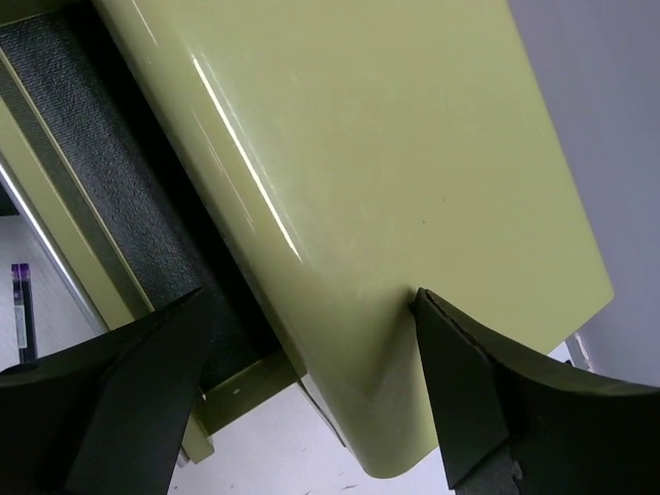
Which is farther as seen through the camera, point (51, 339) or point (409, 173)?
point (51, 339)

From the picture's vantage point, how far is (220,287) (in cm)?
24.5

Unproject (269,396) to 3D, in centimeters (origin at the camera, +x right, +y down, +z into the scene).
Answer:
(-3.1, 7.3, 20.6)

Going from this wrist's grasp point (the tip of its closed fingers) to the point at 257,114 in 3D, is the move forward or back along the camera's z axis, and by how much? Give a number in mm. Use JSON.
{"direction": "back", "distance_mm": 19}

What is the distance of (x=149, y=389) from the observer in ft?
0.318

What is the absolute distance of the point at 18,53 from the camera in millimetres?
206

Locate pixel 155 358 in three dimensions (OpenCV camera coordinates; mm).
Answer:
(-44, 26, 100)

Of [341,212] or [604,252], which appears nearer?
[341,212]

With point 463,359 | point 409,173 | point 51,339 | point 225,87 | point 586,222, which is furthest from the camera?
point 51,339

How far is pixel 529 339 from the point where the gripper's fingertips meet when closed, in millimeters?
94

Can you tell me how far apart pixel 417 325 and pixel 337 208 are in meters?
0.051

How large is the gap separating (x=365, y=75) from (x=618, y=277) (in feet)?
1.246

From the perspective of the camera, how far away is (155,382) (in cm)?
10.1

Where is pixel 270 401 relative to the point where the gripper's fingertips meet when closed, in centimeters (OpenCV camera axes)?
(-4.5, 11.0, 19.5)

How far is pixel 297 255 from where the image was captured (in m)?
0.136

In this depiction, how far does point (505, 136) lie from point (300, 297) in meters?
0.105

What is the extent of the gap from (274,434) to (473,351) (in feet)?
0.983

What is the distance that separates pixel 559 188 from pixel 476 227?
0.047 meters

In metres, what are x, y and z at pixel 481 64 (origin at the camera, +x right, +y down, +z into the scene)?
(0.059, -0.075, 0.158)

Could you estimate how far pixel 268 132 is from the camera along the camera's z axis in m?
0.132

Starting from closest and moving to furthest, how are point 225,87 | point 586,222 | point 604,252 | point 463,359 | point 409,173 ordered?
point 463,359 → point 225,87 → point 409,173 → point 586,222 → point 604,252

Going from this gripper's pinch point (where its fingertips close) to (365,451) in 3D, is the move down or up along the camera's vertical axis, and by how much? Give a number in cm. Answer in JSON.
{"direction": "down", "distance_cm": 5.7}

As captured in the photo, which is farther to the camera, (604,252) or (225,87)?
(604,252)

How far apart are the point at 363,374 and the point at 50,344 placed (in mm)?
258

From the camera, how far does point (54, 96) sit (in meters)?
0.212

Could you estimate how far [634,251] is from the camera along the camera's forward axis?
36.5 cm

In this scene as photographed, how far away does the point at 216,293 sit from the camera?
0.245m
